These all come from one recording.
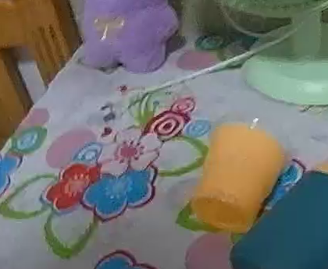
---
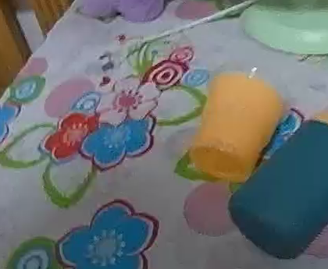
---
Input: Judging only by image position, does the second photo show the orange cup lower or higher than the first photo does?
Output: Higher.
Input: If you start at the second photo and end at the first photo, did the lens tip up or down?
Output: Up.
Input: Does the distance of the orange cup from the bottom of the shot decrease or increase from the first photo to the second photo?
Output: Increase.
